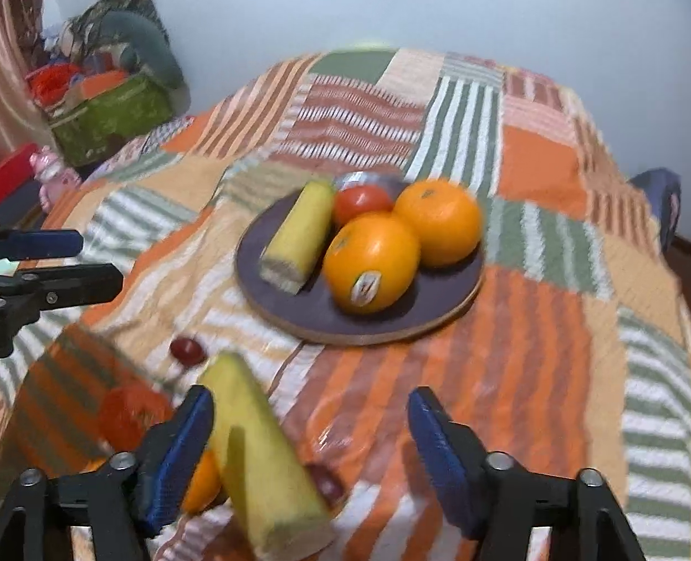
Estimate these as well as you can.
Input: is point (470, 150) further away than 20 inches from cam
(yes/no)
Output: no
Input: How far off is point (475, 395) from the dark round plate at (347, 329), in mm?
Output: around 86 millimeters
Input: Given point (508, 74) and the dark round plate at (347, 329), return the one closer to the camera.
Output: the dark round plate at (347, 329)
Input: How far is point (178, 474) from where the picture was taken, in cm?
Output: around 6.9 centimeters
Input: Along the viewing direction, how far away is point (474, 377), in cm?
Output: around 18.3 centimeters
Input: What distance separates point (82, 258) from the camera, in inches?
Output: around 11.6 inches
